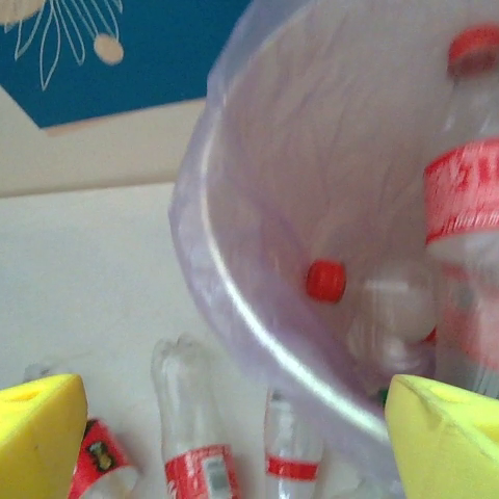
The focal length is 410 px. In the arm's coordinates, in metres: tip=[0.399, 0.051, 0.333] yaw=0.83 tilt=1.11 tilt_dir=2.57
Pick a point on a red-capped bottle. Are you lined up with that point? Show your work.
Red-capped bottle: pixel (493, 187)
Where the gripper would land if it went straight down: (357, 498)
Offset right in the picture ≈ 0.100 m
Offset up in the picture ≈ 0.108 m
Picture right, in the arm's axes = (cos(yaw), sin(yaw)) = (cos(0.83), sin(0.83)) = (0.675, 0.738)
Picture up, in the arm's axes = (-sin(yaw), cos(yaw)) = (-0.738, 0.675)
Move = offset right · picture right + offset up · picture up = 0.100 · (0.675, 0.738) + 0.108 · (-0.738, 0.675) = (-0.012, 0.147) m
Goal = tip + move = (0.399, 0.051) + (-0.012, 0.147) = (0.387, 0.198) m
Length of the move = √((-0.012)² + 0.147²) = 0.147 m
Lined up (within 0.02 m)? 0.147 ≥ 0.02, so no
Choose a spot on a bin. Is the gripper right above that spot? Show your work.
Bin: pixel (243, 301)
Where the gripper would land if it went straight down: (357, 498)
Offset right in the picture ≈ -0.005 m
Offset up in the picture ≈ 0.036 m
Picture right, in the arm's axes = (cos(yaw), sin(yaw)) = (cos(0.83), sin(0.83)) = (0.675, 0.738)
Picture up, in the arm's axes = (-sin(yaw), cos(yaw)) = (-0.738, 0.675)
Move = offset right · picture right + offset up · picture up = -0.005 · (0.675, 0.738) + 0.036 · (-0.738, 0.675) = (-0.030, 0.021) m
Goal = tip + move = (0.399, 0.051) + (-0.030, 0.021) = (0.369, 0.072) m
Length of the move = √((-0.030)² + 0.021²) = 0.037 m
Lined up (within 0.02 m)? 0.037 ≥ 0.02, so no
